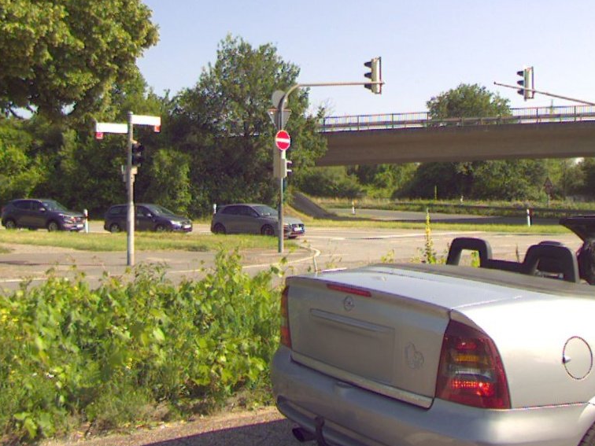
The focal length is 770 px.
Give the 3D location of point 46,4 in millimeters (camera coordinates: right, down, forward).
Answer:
(-6129, -5112, 18233)

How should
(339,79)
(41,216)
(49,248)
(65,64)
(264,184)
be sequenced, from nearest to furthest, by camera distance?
(65,64), (49,248), (339,79), (41,216), (264,184)

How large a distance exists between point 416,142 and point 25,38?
44050 mm

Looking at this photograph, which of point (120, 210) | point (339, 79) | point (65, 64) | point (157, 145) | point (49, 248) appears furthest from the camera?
point (157, 145)

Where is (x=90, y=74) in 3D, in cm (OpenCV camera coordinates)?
(-567, -388, 2055)

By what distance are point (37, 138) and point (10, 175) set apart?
362 centimetres

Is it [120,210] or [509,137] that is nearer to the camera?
[120,210]

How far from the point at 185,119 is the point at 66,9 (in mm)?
32718

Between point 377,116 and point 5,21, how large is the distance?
4160 cm

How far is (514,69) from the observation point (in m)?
31.6

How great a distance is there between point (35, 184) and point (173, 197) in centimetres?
1134

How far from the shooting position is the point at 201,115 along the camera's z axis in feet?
164

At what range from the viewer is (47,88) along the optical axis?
23.3 m

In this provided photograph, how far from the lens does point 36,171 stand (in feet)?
172

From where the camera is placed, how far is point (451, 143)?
193 ft

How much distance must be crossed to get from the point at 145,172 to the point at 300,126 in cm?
1044

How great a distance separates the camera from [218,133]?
54.7 meters

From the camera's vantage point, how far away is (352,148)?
2365 inches

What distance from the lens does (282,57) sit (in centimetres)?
5278

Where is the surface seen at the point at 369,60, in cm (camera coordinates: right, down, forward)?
(243, -543, 2676)

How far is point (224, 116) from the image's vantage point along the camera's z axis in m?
48.3

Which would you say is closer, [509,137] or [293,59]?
[293,59]

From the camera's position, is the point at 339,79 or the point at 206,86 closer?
the point at 339,79
